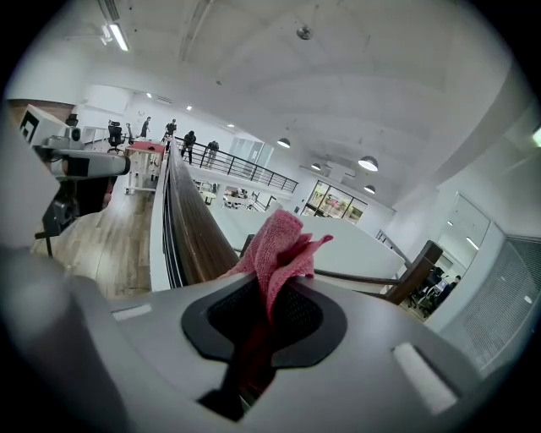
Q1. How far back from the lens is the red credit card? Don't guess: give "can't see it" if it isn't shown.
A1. can't see it

Q2. Give the pixel coordinates of the cloth. Don't guess: give "can't see it" if it isn't shown.
A2. (276, 249)

Q3. Does the surface at (304, 204) appear closer to the camera than the surface at (375, 274) in this picture? Yes or no?
A3. No.

Q4. How far is the surface at (322, 126) from me, looking through this camera?
A4. The depth is 3.5 metres.

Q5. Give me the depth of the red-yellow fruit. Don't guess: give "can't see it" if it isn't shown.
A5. can't see it

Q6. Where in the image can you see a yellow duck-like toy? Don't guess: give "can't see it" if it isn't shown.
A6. can't see it

